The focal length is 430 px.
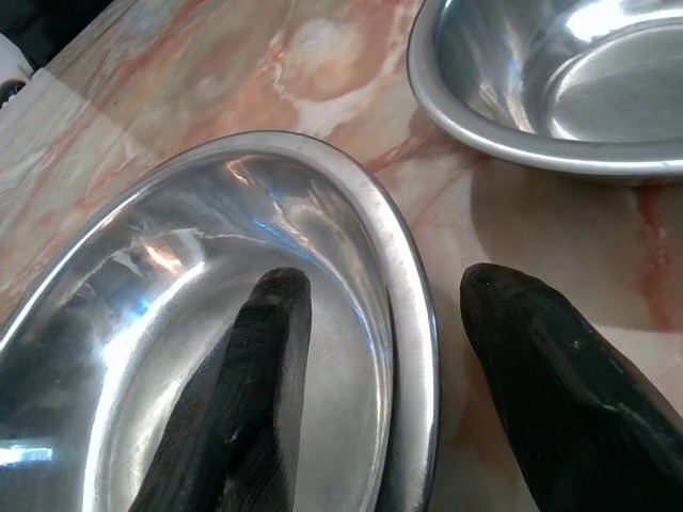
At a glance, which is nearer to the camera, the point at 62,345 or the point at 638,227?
the point at 638,227

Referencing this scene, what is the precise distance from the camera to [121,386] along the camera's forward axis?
0.555 ft

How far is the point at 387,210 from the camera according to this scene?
0.10 m

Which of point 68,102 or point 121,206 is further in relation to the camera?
point 68,102

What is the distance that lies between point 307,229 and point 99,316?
96mm

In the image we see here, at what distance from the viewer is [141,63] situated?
1.353 feet

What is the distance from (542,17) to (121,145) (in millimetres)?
295

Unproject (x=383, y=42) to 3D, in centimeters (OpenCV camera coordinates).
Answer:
(2.1, -10.3, 21.2)

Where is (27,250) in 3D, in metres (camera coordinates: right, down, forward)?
(-0.228, -0.001, 0.312)

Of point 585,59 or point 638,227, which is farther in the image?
point 585,59

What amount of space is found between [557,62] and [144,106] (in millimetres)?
311

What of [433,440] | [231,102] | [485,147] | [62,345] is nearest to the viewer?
[433,440]

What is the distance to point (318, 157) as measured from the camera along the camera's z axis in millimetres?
122

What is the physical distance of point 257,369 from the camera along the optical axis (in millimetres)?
64

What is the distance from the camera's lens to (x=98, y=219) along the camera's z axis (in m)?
0.17

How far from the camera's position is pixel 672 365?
9.0 cm

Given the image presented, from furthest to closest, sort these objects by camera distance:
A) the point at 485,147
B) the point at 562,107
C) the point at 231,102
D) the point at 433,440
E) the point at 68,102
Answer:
1. the point at 68,102
2. the point at 231,102
3. the point at 562,107
4. the point at 485,147
5. the point at 433,440

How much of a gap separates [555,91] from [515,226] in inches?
1.86

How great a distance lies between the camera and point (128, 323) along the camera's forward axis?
177 mm

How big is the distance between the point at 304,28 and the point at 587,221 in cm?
21.8

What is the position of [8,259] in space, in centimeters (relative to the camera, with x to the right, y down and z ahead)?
(-24.8, 0.6, 32.1)

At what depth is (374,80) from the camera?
199 mm

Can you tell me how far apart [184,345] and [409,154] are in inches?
4.45
